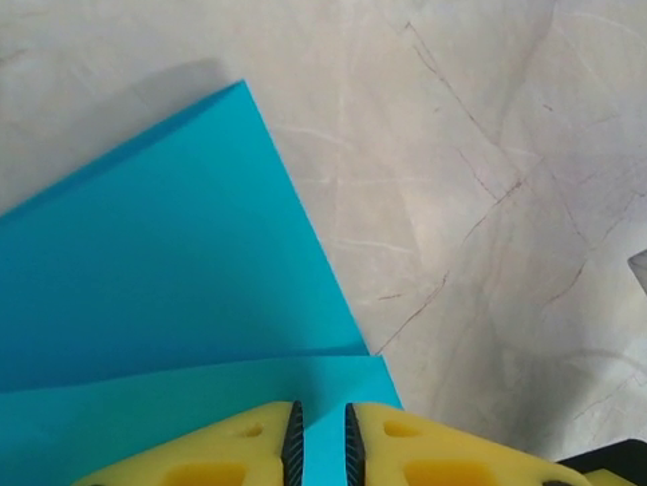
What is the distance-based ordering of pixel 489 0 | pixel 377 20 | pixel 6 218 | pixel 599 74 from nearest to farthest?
pixel 6 218 < pixel 377 20 < pixel 489 0 < pixel 599 74

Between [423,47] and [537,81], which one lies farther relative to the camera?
[537,81]

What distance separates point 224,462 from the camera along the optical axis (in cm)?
7.0

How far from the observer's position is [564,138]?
151 mm

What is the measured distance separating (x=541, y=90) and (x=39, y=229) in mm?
125

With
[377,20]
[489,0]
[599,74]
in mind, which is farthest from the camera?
[599,74]

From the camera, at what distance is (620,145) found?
178mm

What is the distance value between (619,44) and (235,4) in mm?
138

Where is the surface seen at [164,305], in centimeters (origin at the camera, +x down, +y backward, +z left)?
(0.9, -7.7, 2.3)

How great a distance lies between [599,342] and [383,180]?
0.454 ft

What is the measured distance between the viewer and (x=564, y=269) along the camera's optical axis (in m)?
0.167

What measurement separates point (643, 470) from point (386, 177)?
0.337ft

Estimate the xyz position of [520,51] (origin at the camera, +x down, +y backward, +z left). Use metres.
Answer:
(-0.047, -0.129, -0.049)

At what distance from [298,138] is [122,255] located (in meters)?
0.036

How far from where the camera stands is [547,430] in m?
0.182

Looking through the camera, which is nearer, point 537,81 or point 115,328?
point 115,328

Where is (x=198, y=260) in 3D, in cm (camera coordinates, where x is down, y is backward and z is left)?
(0.3, -7.9, 1.9)

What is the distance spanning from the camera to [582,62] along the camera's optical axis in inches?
5.89

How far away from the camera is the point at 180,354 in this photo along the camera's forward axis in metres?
0.080

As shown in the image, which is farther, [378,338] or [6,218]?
[378,338]

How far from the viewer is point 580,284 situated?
0.582 feet

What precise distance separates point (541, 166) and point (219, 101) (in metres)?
0.102

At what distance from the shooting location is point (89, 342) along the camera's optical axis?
0.232 feet
